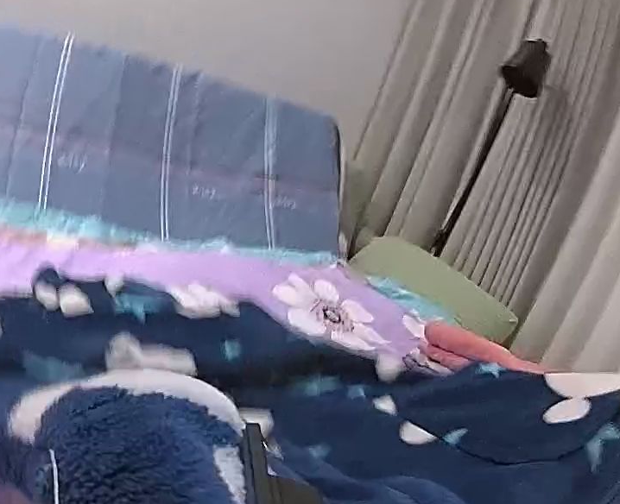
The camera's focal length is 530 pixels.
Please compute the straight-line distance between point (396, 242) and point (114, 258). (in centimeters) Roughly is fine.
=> 99 centimeters
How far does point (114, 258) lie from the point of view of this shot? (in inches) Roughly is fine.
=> 37 inches
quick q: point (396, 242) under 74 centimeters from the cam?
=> nope
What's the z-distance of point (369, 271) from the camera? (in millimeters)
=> 1584 millimeters
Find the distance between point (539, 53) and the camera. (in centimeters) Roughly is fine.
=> 134 centimeters
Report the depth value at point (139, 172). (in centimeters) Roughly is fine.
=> 123 centimeters
